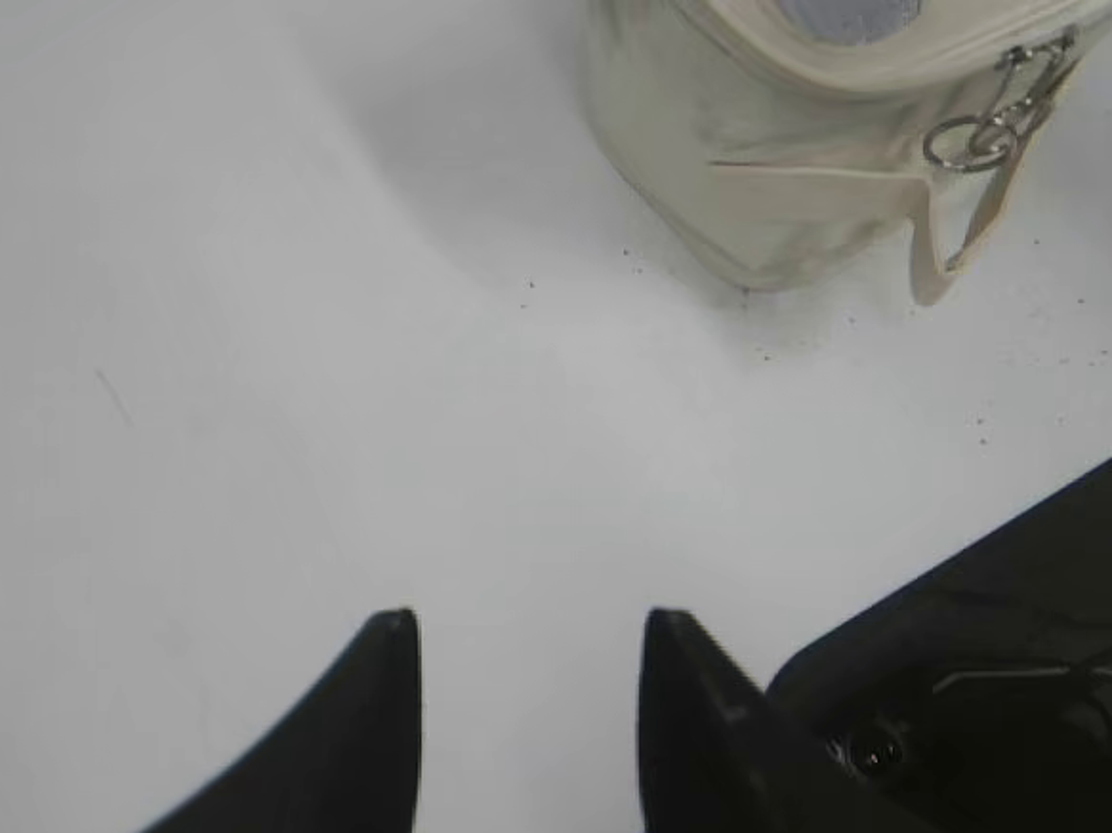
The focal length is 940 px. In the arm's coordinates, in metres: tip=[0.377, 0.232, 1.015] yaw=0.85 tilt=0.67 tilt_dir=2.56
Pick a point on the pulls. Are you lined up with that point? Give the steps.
Pulls: at (992, 119)
Going straight down, the gripper lands at: (582, 707)
Gap right in the picture: about 0.149 m
Gap up in the picture: about 0.203 m
Picture right, in the arm's axes = (cos(yaw), sin(yaw)) = (cos(0.85), sin(0.85)) = (0.660, 0.751)
Picture up, in the arm's axes = (-sin(yaw), cos(yaw)) = (-0.751, 0.660)
Move = gap right * picture right + gap up * picture up = 0.149 * (0.660, 0.751) + 0.203 * (-0.751, 0.660) = (-0.054, 0.246) m
Target = tip + move = (0.377, 0.232) + (-0.054, 0.246) = (0.323, 0.478) m
Length of the move = sqrt((-0.054)^2 + 0.246^2) = 0.252 m
Lined up (within 0.02 m)? 0.252 >= 0.02, so no
